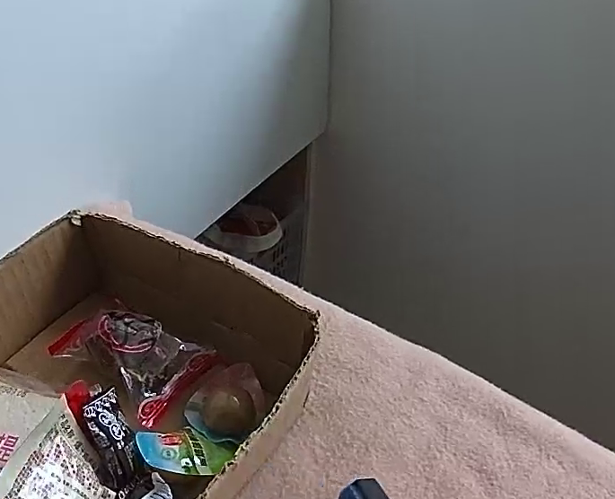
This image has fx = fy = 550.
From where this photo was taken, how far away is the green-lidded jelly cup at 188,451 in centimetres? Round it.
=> roughly 23 cm
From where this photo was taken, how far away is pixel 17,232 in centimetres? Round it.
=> roughly 36 cm
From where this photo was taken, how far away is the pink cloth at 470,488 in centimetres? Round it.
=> roughly 25 cm
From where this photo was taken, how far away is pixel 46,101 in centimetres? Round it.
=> roughly 35 cm
